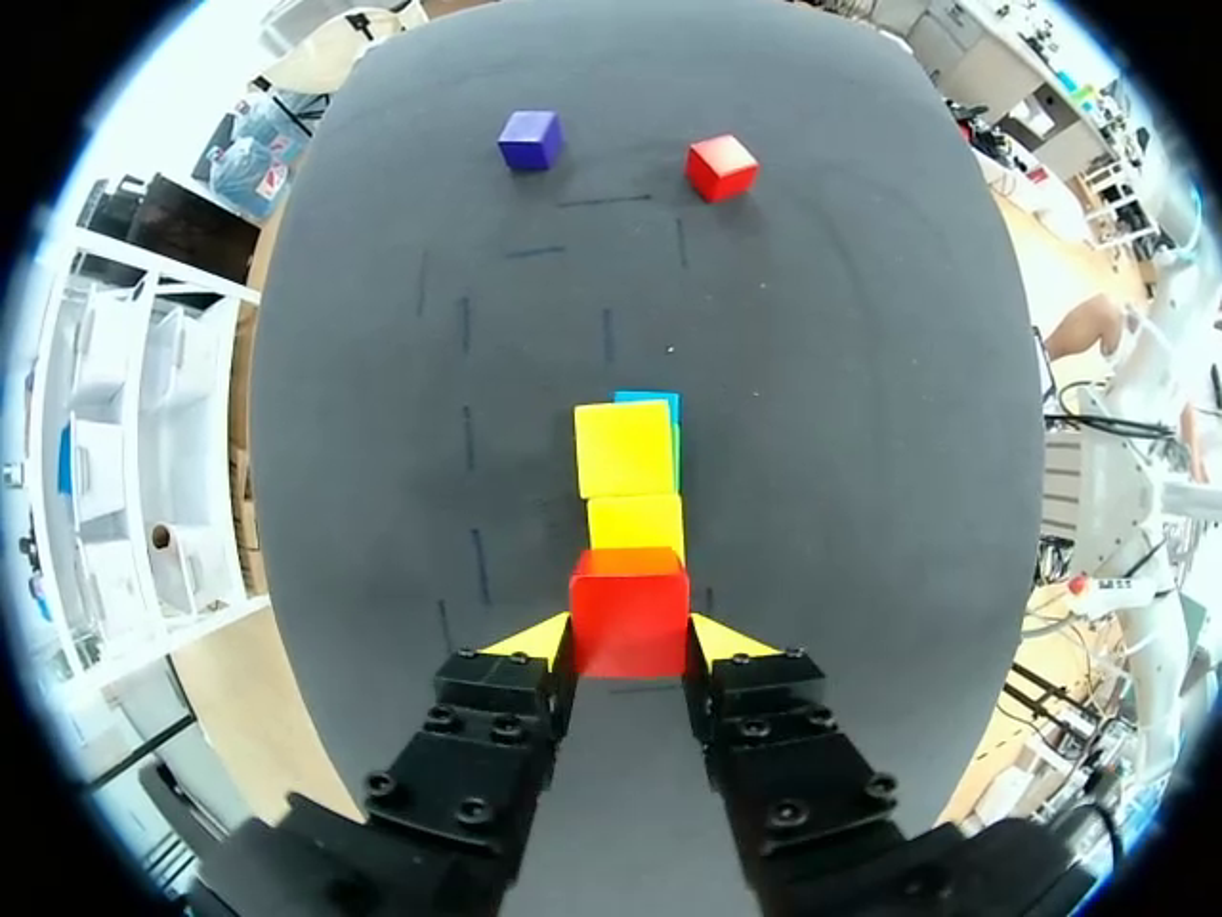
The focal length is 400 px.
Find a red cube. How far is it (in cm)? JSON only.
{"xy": [629, 608], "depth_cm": 9.8}
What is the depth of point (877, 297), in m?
0.210
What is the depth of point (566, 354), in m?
0.214
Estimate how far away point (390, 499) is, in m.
0.218
